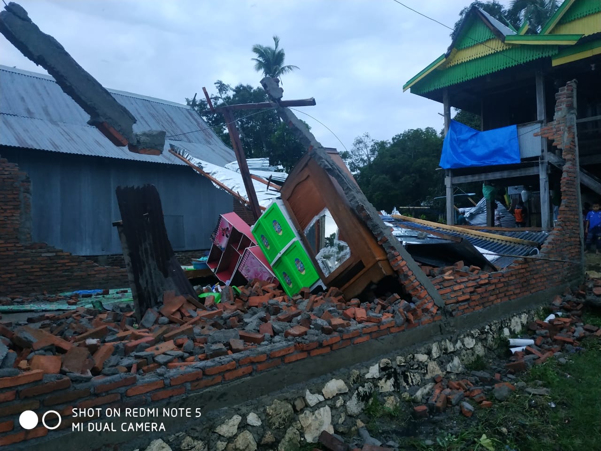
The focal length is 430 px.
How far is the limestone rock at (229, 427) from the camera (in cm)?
306.1
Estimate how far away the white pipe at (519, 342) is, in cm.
615.2
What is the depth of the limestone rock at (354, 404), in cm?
394.7
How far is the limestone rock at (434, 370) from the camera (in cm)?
487.1
